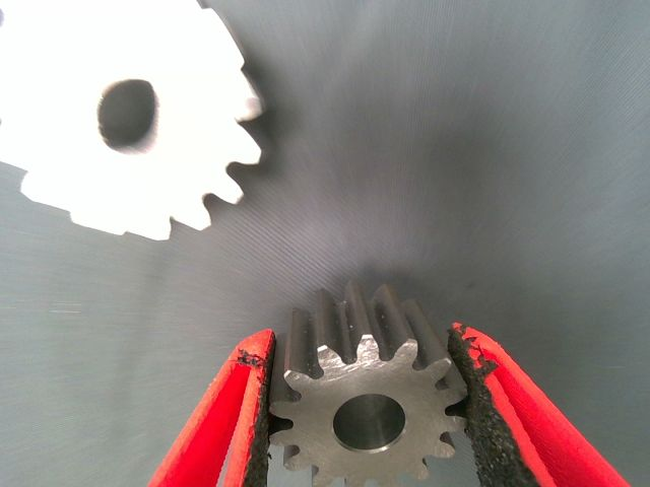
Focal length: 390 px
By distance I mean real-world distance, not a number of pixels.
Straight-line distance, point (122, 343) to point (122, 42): 0.086 meters.
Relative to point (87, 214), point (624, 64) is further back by 0.033 meters.
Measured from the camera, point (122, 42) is 0.074 meters away.
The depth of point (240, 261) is 0.115 meters.
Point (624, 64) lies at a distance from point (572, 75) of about 0.016 meters.
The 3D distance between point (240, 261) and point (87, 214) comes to 0.044 meters.
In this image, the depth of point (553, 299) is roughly 0.125 meters.
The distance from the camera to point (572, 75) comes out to 0.110 meters.
